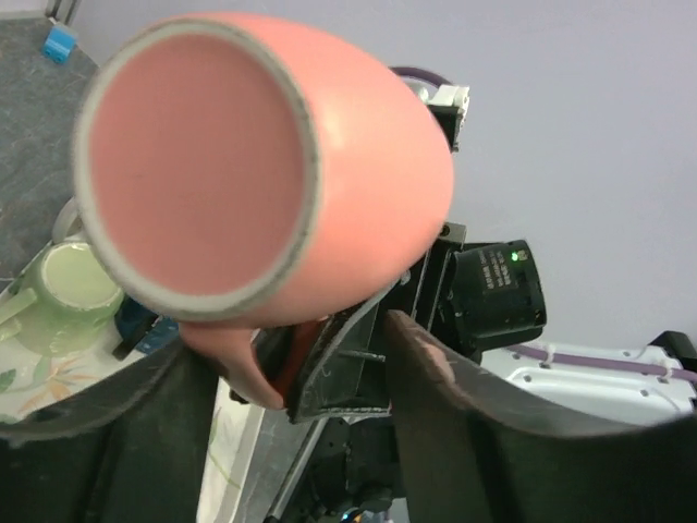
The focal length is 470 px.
### If the pale green mug at (x=61, y=307) and the pink mug at (x=264, y=166) swapped places, would the pale green mug at (x=61, y=307) end up farther right in the picture? Format: JSON
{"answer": "yes"}

### If the robot visits the pale green mug at (x=61, y=307) first and then the pink mug at (x=264, y=166), which way does it travel between them, left or right? Format: JSON
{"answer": "right"}

